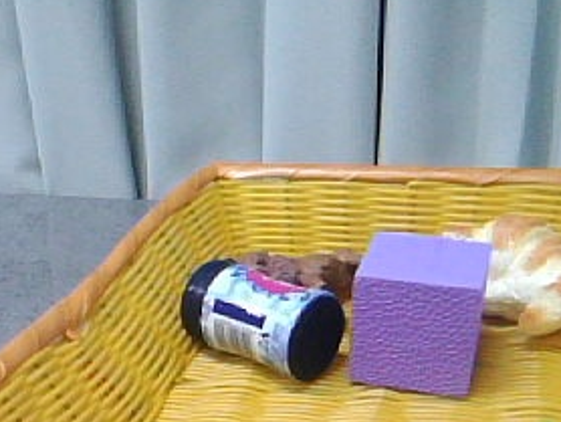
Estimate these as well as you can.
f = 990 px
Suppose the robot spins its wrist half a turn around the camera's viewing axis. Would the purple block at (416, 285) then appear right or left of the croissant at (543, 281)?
Right

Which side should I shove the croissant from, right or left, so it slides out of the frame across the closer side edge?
Left

